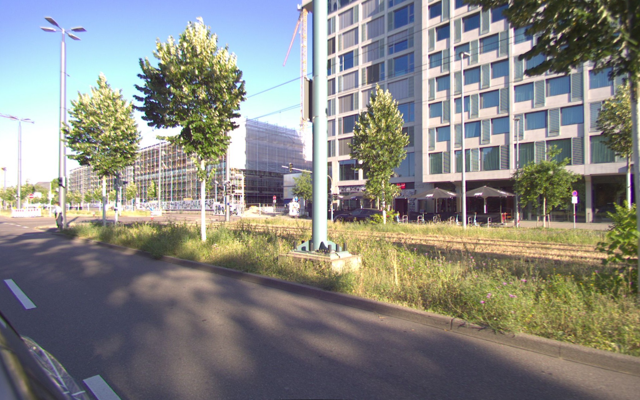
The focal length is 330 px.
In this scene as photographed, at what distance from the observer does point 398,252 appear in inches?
313

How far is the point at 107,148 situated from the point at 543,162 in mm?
28834

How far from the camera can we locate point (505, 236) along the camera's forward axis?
13.1 metres

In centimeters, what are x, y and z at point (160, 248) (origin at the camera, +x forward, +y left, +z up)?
(909, 423, -132)

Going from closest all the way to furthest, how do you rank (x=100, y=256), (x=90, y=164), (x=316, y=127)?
(x=316, y=127) → (x=100, y=256) → (x=90, y=164)

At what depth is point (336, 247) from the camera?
22.5 ft

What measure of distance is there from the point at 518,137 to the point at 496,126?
2.59 meters

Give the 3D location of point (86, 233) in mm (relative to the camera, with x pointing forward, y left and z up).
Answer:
(14508, 9983, -1482)

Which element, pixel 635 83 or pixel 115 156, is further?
pixel 115 156

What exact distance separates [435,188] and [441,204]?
3844 mm

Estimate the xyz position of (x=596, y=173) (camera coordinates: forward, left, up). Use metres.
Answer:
(28.29, -23.95, 2.11)

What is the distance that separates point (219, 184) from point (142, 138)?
203ft

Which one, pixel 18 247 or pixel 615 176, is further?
pixel 615 176

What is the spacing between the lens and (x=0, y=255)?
10.6 m

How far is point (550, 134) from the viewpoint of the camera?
30.6 meters

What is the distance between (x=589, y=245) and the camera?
10.9 meters

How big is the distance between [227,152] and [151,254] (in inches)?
151

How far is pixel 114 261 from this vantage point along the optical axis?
8.86 meters

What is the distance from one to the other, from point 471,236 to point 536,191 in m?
15.5

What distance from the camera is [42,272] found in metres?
7.67

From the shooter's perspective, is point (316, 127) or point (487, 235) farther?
point (487, 235)

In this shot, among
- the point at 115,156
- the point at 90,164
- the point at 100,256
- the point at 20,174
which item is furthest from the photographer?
the point at 20,174

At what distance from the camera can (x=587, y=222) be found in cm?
3026
